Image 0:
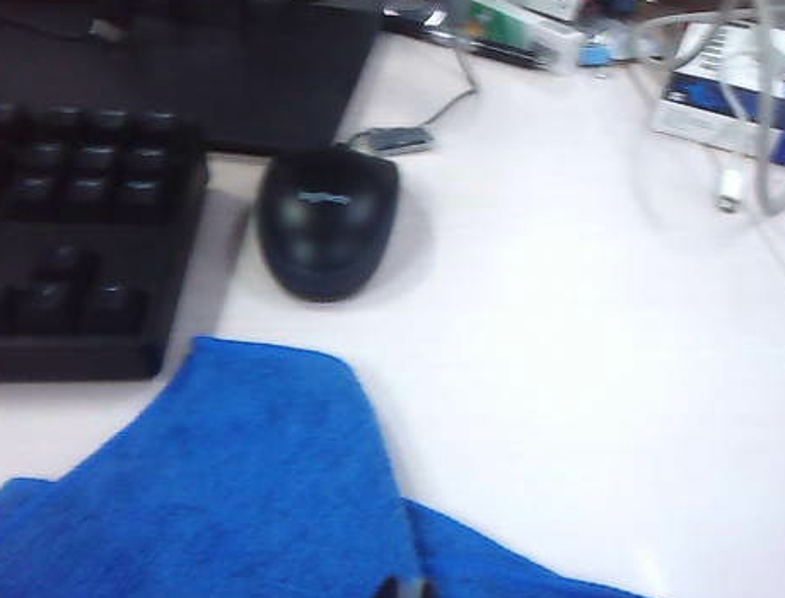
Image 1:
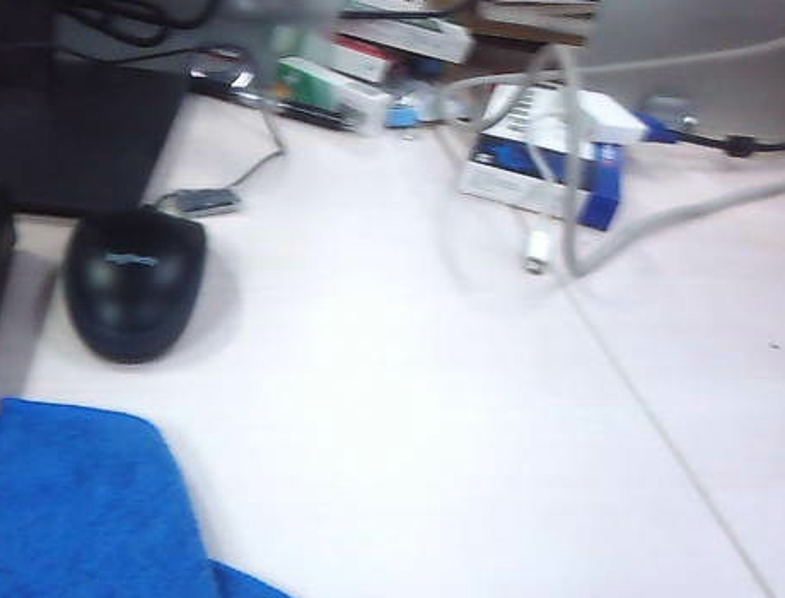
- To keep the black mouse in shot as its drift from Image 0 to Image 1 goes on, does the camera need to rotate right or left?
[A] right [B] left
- B
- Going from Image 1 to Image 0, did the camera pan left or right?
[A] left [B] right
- A
